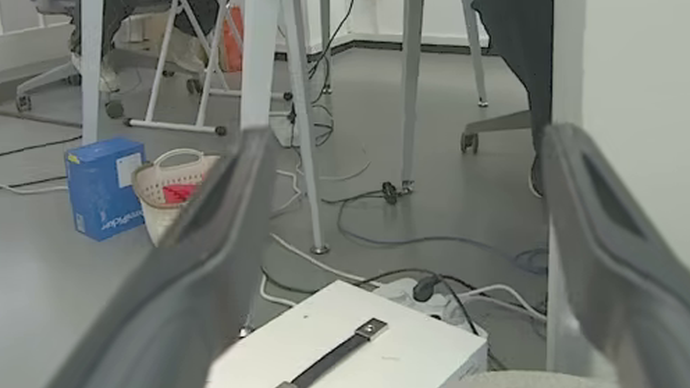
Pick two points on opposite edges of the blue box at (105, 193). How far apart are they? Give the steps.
Actual size ≈ 22.6 cm
Endpoints: (105, 139), (105, 238)
Apparent size = 238 - 139 = 99 px
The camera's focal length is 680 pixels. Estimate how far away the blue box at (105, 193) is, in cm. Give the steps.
Distance from the camera = focal length * actual size / apparent size = 680 * 22.6 / 99 = 155.2 cm
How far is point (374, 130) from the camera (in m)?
2.226
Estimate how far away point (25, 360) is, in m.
1.144
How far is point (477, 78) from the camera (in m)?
2.559
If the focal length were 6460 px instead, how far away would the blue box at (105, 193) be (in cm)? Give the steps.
Distance from the camera = focal length * actual size / apparent size = 6460 * 22.6 / 99 = 1474.7 cm
